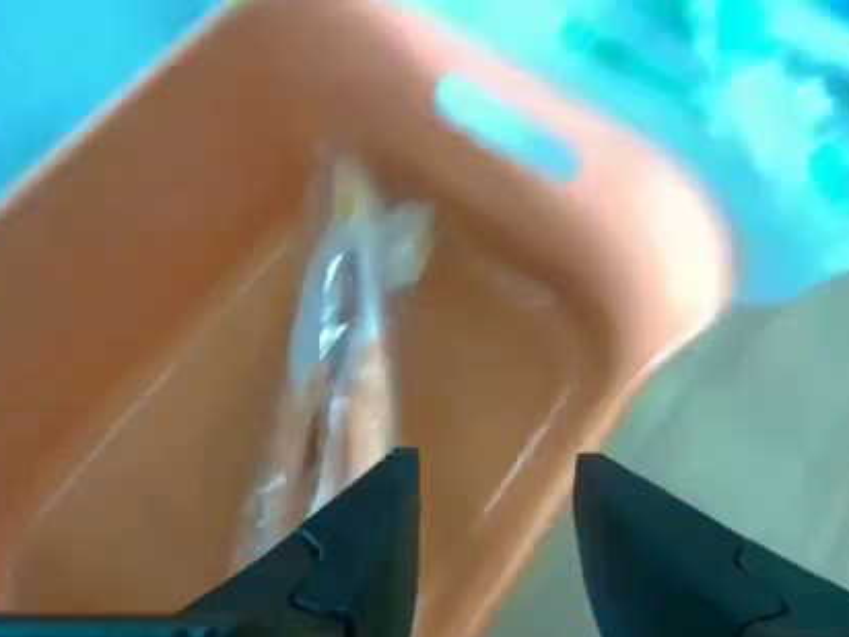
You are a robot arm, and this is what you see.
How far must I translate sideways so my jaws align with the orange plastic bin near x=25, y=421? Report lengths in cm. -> 12 centimetres left to line up with the orange plastic bin near x=25, y=421.
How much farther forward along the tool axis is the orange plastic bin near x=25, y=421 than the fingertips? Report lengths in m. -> The orange plastic bin near x=25, y=421: 0.06 metres.
